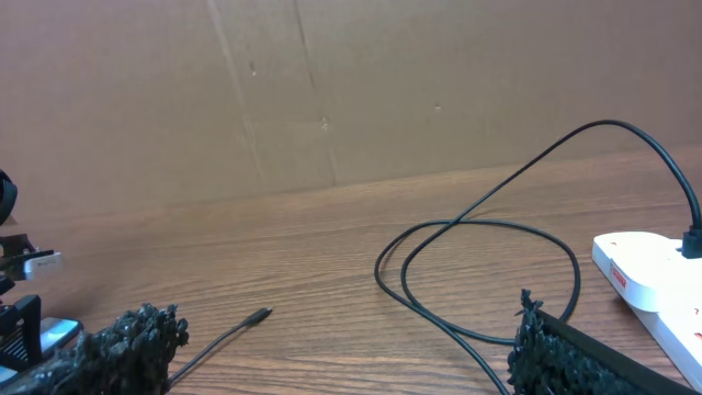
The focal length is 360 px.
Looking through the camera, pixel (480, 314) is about 322 millimetres away.
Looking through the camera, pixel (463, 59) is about 537 millimetres away.
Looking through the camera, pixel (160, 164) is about 711 millimetres away.
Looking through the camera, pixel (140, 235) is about 642 millimetres away.
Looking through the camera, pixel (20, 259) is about 390 millimetres away.
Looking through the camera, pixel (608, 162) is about 526 millimetres away.
